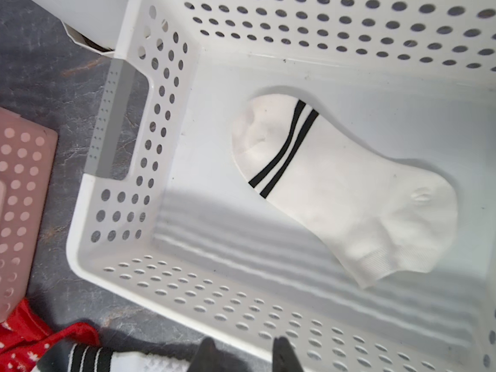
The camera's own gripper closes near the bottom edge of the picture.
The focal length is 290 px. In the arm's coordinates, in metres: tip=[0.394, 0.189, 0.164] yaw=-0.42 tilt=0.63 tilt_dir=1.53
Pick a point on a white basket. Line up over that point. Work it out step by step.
White basket: at (178, 238)
Where the gripper would land: (289, 281)
Offset right in the image: about -0.103 m
Offset up in the image: about 0.031 m
Image right, in the arm's axes = (cos(yaw), sin(yaw)) = (cos(-0.42), sin(-0.42)) = (0.913, -0.408)
Image up, in the arm's axes = (-sin(yaw), cos(yaw)) = (0.408, 0.913)
Move = offset right * image right + offset up * image up = -0.103 * (0.913, -0.408) + 0.031 * (0.408, 0.913) = (-0.081, 0.070) m
New position = tip + move = (0.394, 0.189) + (-0.081, 0.070) = (0.313, 0.259) m
Distance to move = sqrt((-0.081)^2 + 0.070^2) = 0.107 m
Lined up to begin with (within 0.02 m)? 0.107 >= 0.02, so no
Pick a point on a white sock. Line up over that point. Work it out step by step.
White sock: at (377, 208)
Where the gripper would land: (289, 281)
Offset right in the image: about 0.067 m
Offset up in the image: about 0.054 m
Image right, in the arm's axes = (cos(yaw), sin(yaw)) = (cos(-0.42), sin(-0.42)) = (0.913, -0.408)
Image up, in the arm's axes = (-sin(yaw), cos(yaw)) = (0.408, 0.913)
Move = offset right * image right + offset up * image up = 0.067 * (0.913, -0.408) + 0.054 * (0.408, 0.913) = (0.083, 0.022) m
New position = tip + move = (0.394, 0.189) + (0.083, 0.022) = (0.477, 0.211) m
Distance to move = sqrt(0.083^2 + 0.022^2) = 0.086 m
Lined up to begin with (within 0.02 m)? 0.086 >= 0.02, so no
